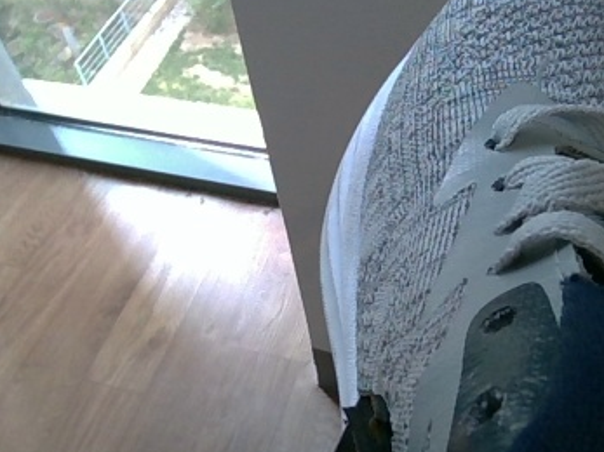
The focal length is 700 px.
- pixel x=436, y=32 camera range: 0.164 m
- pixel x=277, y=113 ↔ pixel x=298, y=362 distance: 0.568 m
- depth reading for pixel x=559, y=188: 0.095 m
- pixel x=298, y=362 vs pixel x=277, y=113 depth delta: 0.482 m
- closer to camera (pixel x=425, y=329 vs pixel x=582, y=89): pixel x=425, y=329
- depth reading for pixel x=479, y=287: 0.086 m
